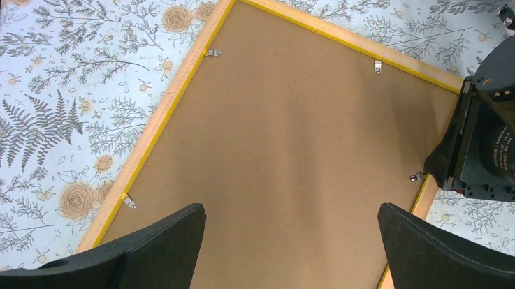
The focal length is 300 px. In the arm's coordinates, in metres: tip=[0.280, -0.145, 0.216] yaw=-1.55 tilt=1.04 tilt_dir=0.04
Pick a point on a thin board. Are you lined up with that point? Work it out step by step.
Thin board: pixel (299, 137)
Going straight down, the gripper lands at: (299, 213)
Error right in the picture ≈ 0.000 m
Error up in the picture ≈ 0.091 m
Picture right, in the arm's axes = (cos(yaw), sin(yaw)) = (cos(-1.55), sin(-1.55)) = (0.021, -1.000)
Picture up, in the arm's axes = (-sin(yaw), cos(yaw)) = (1.000, 0.021)
Move = error right × picture right + error up × picture up = 0.000 × (0.021, -1.000) + 0.091 × (1.000, 0.021) = (0.091, 0.002) m
Target = tip + move = (0.280, -0.145) + (0.091, 0.002) = (0.371, -0.143) m
Length of the move = √(0.091² + 0.002²) = 0.091 m
Lined up (within 0.02 m)? 0.091 ≥ 0.02, so no
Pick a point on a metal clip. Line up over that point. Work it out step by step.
Metal clip: pixel (377, 62)
Going straight down, the gripper lands at: (299, 213)
Error right in the picture ≈ 0.097 m
Error up in the picture ≈ 0.187 m
Picture right, in the arm's axes = (cos(yaw), sin(yaw)) = (cos(-1.55), sin(-1.55)) = (0.021, -1.000)
Picture up, in the arm's axes = (-sin(yaw), cos(yaw)) = (1.000, 0.021)
Move = error right × picture right + error up × picture up = 0.097 × (0.021, -1.000) + 0.187 × (1.000, 0.021) = (0.189, -0.093) m
Target = tip + move = (0.280, -0.145) + (0.189, -0.093) = (0.469, -0.238) m
Length of the move = √(0.189² + (-0.093)²) = 0.211 m
Lined up to begin with (within 0.02 m)? 0.211 ≥ 0.02, so no
